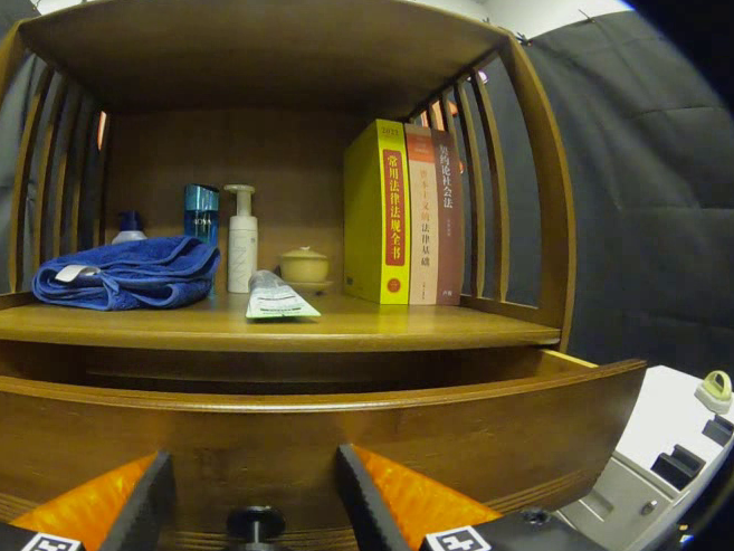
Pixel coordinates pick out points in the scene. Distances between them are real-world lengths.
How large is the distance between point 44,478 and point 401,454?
0.189m

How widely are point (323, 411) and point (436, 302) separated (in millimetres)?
363

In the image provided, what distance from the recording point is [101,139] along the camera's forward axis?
1.524 ft

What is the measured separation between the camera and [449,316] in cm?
37.6

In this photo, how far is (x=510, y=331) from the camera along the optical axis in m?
0.300

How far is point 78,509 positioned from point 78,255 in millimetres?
368

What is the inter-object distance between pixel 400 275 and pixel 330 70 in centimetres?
35.7

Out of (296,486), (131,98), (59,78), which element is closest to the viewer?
(296,486)

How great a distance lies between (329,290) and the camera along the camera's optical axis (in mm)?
609

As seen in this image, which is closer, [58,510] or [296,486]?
[58,510]

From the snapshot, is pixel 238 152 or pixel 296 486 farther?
pixel 238 152

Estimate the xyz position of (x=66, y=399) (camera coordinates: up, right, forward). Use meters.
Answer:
(-0.063, -0.131, 0.113)

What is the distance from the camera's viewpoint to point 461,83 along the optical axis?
47.3cm

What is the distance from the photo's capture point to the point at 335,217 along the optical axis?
0.634 metres

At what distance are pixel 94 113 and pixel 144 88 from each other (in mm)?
100

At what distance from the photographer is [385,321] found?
0.324 m

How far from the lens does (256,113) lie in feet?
1.916

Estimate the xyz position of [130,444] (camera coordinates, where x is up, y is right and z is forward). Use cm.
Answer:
(-8.7, -10.1, 12.1)

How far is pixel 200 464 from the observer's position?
0.130 meters

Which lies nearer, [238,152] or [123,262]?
[123,262]

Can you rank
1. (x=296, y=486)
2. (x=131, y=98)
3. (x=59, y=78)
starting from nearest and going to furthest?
1. (x=296, y=486)
2. (x=59, y=78)
3. (x=131, y=98)

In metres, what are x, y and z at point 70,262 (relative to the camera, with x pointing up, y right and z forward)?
(0.027, -0.314, 0.302)

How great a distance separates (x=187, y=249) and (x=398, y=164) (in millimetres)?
300
